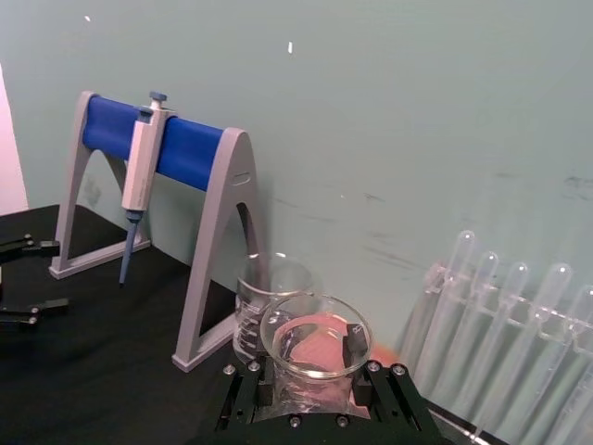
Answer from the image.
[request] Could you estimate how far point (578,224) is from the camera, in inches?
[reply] 11.8 inches
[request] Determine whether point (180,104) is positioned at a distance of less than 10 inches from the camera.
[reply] No
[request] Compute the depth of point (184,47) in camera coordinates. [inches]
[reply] 19.8 inches
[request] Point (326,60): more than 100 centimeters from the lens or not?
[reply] No
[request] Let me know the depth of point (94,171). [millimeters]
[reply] 736 millimeters
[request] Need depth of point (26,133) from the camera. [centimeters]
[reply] 87.6 centimeters
